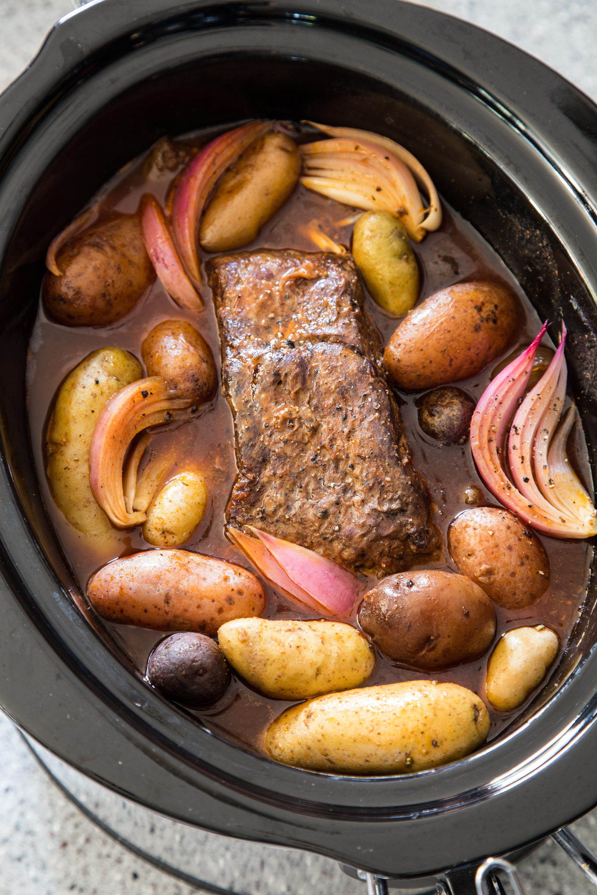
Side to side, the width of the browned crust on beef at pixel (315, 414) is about 6.9 cm.
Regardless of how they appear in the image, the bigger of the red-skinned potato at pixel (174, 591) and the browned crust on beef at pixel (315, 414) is the browned crust on beef.
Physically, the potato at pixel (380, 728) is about 8.6 cm in length.
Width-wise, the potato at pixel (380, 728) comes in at 3.3 cm.
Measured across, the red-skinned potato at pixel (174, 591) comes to 3.3 cm.
